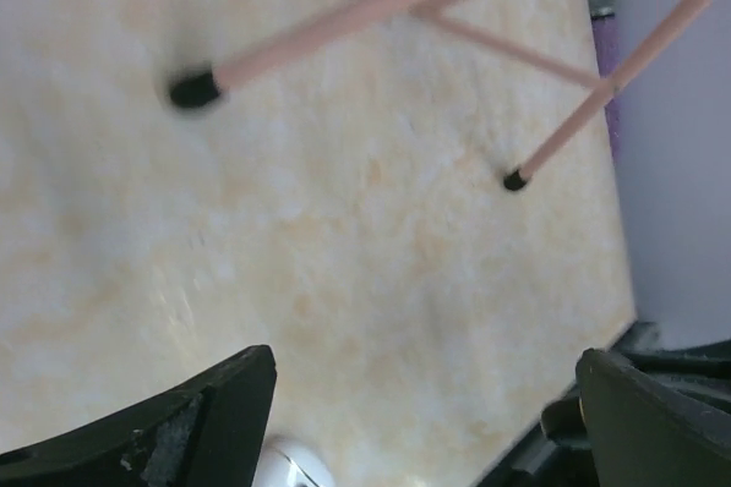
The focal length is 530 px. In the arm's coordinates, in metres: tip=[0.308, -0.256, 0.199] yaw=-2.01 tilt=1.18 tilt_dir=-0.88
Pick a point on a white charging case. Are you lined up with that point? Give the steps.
White charging case: pixel (293, 486)
Spot straight below the gripper: (166, 358)
Offset right in the image ≈ 0.068 m
Offset up in the image ≈ -0.072 m
Image right, in the arm's axes = (cos(yaw), sin(yaw)) = (cos(-2.01), sin(-2.01)) = (-0.425, -0.905)
Image up, in the arm's axes = (-sin(yaw), cos(yaw)) = (0.905, -0.425)
Move = offset right × image right + offset up × image up = 0.068 × (-0.425, -0.905) + (-0.072) × (0.905, -0.425) = (-0.094, -0.031) m
New position = tip + move = (0.308, -0.256) + (-0.094, -0.031) = (0.214, -0.287) m
Length of the move = √((-0.094)² + (-0.031)²) = 0.099 m
Lined up (within 0.02 m)? 0.099 ≥ 0.02, so no
